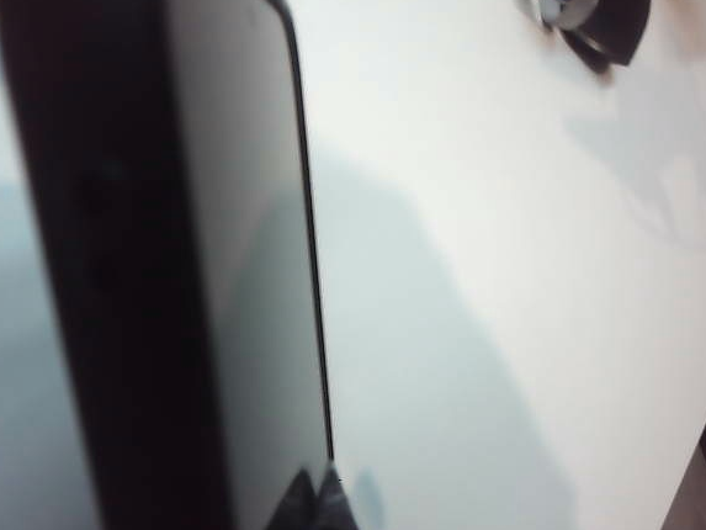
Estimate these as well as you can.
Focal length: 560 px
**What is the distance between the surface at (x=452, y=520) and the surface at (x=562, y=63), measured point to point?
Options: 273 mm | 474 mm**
273 mm

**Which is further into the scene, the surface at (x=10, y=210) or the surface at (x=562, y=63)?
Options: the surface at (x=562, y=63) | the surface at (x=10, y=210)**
the surface at (x=562, y=63)

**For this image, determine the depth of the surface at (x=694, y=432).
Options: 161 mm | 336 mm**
336 mm

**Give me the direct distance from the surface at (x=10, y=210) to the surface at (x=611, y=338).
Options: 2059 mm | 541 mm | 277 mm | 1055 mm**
277 mm

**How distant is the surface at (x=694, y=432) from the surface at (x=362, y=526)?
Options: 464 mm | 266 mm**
266 mm

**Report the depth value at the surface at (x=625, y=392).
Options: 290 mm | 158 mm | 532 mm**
290 mm

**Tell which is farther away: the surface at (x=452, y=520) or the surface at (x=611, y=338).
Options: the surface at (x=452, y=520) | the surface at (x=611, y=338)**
the surface at (x=611, y=338)

